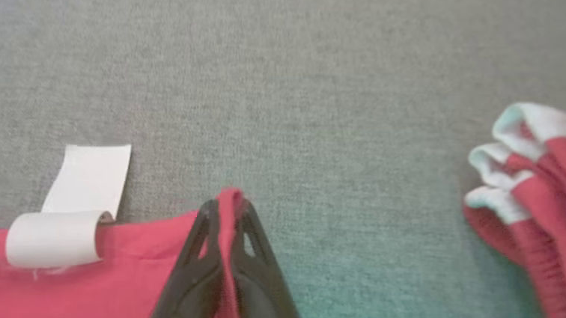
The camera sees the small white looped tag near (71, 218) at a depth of 9.9 cm.
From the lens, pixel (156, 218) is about 12.0 cm away.
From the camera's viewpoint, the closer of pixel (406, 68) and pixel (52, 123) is pixel (52, 123).
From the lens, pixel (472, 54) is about 18.2 cm away.
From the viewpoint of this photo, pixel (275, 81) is 15.7 cm away.
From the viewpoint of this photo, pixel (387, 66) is 17.0 cm away.
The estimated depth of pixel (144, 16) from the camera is 17.1 cm.
